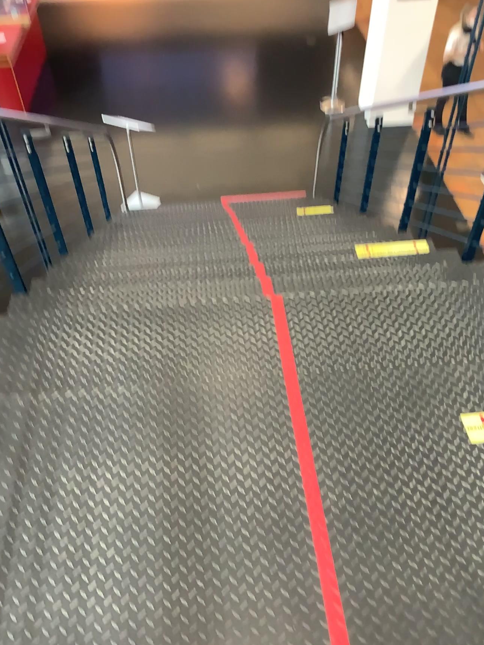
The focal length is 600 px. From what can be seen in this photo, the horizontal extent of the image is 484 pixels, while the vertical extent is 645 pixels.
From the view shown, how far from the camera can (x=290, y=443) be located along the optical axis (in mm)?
1911

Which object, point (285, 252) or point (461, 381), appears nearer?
point (461, 381)

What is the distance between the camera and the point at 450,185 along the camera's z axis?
3149mm

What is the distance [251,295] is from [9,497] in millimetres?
1197

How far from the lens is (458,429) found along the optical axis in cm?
193

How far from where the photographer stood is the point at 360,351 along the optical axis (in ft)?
7.11

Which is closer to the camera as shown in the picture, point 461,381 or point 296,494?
point 296,494

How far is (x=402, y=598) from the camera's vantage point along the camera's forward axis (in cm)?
160

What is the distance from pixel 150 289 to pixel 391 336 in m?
1.10

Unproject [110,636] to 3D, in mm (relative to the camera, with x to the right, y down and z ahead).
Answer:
(-338, 811, 1555)

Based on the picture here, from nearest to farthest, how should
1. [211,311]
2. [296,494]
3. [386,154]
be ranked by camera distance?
[296,494], [211,311], [386,154]

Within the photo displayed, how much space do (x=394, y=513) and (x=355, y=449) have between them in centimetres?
23

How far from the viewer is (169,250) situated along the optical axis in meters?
3.60

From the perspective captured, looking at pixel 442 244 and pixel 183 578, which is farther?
pixel 442 244

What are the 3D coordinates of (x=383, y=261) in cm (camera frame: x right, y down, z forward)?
(68, -30, 287)

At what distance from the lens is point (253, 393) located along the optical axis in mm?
2049

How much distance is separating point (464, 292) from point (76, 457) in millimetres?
1608

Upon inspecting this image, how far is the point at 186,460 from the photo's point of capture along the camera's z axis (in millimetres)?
1884

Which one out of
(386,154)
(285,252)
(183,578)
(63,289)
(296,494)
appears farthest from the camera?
(386,154)

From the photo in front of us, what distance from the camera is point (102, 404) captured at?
203 cm

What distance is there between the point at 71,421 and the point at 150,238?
7.26 feet

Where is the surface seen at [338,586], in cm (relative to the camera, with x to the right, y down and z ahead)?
(26, 71, 163)

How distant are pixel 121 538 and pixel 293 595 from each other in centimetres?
50
